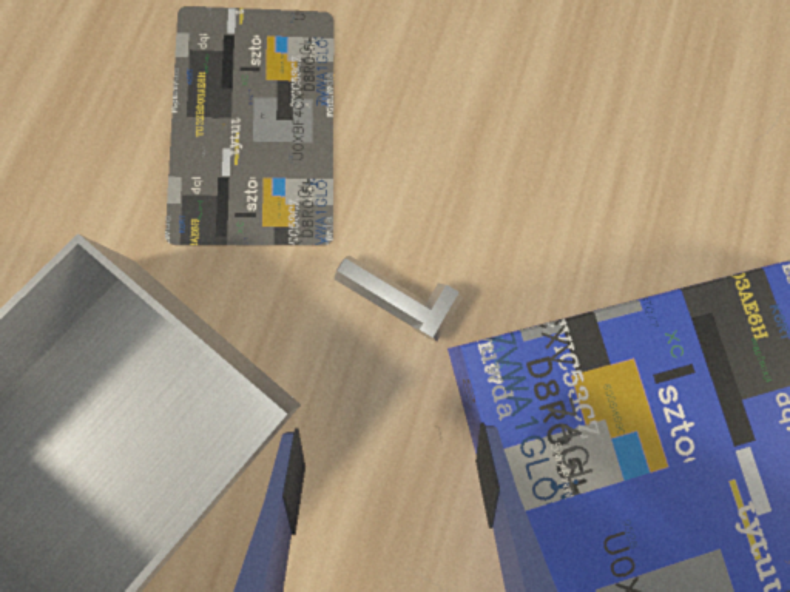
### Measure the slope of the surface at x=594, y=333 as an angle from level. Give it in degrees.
approximately 0°

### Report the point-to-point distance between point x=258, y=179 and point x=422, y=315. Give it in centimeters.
approximately 7.1cm

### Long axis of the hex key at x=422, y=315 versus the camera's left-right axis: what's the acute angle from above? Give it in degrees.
approximately 31°

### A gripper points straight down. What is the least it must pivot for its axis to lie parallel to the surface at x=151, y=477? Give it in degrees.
approximately 90°

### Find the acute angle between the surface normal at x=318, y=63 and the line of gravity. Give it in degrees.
approximately 0°

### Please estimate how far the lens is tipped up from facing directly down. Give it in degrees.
approximately 10°

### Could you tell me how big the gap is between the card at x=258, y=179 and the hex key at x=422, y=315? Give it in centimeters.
approximately 0.8cm

